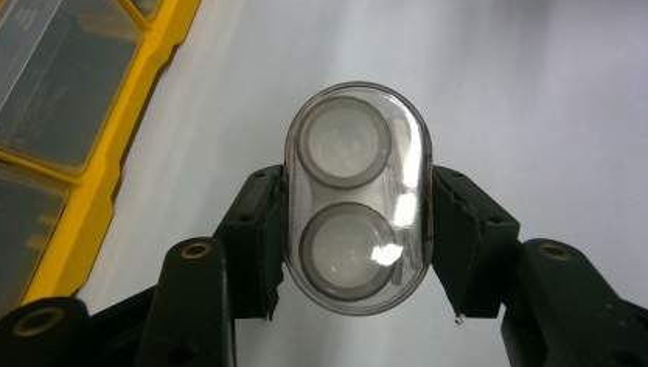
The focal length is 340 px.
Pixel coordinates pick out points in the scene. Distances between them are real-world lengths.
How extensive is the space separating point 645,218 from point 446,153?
0.392 ft

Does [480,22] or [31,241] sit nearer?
[31,241]

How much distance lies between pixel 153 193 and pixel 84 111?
66 mm

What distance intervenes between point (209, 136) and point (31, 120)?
98mm

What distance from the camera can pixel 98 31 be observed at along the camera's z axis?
20.8cm

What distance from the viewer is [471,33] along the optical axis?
24.8 cm

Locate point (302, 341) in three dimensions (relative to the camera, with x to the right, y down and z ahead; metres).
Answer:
(-0.013, 0.092, 0.197)

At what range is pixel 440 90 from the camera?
0.777ft

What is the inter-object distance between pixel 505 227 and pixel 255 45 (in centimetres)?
24.8

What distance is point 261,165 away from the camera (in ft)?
0.768

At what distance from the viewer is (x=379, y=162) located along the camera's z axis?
0.083 meters

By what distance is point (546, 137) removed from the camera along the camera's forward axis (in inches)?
8.64

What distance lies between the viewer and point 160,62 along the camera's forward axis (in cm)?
25.1

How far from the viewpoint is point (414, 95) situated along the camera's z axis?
0.238 meters

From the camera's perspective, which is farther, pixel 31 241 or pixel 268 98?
pixel 268 98

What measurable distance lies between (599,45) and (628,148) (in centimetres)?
7.8

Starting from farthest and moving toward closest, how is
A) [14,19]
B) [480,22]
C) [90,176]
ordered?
1. [480,22]
2. [90,176]
3. [14,19]

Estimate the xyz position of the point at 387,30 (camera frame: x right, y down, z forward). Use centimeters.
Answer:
(4.9, -11.7, 25.6)

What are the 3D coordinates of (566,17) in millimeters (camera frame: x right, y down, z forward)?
(177, -121, 245)

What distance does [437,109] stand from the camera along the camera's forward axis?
23.3 centimetres

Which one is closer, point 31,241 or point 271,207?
point 271,207

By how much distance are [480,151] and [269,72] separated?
0.161 m

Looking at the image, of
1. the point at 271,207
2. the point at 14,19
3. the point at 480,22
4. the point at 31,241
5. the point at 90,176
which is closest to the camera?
the point at 271,207
